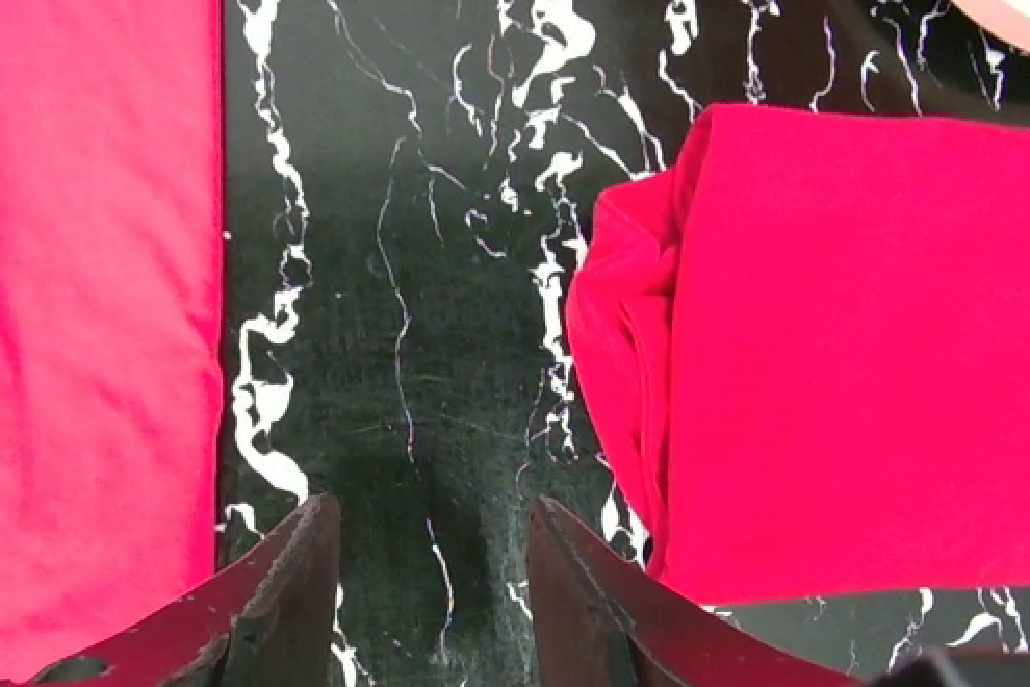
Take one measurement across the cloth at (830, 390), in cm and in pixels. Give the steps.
Physical size ≈ 18.0 cm
Edges: (830, 115), (830, 594)
Size in the image = 594 - 115 = 479 px
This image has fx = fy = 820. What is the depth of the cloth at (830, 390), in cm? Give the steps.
Depth = focal length * physical size / size in the image = 820 * 18.0 / 479 = 30.8 cm
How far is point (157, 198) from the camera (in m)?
0.315
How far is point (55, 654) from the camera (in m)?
0.283
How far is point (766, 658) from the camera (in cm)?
7.8
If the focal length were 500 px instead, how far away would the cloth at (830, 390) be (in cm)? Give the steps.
Depth = focal length * physical size / size in the image = 500 * 18.0 / 479 = 18.8 cm
